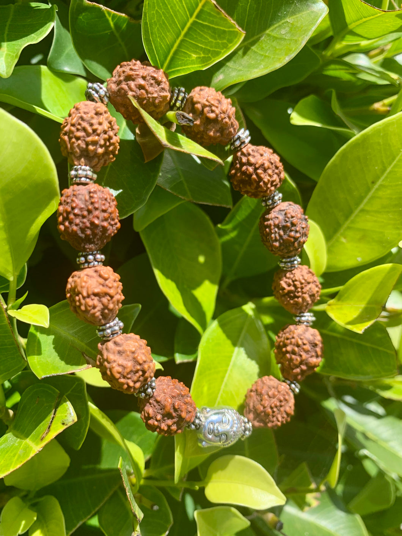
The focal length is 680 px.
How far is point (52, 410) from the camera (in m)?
0.165
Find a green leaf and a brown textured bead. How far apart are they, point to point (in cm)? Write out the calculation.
Green leaf: at (186, 261), depth ~ 20.1 cm
Brown textured bead: at (89, 135), depth ~ 16.7 cm
Difference across the image ~ 3.8 cm
Depth difference = 20.1 - 16.7 = 3.4 cm
Distance = sqrt(difference across the image**2 + depth difference**2) = sqrt(3.8**2 + 3.4**2) = 5.1 cm
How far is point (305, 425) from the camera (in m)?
0.226
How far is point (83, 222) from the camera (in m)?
0.167
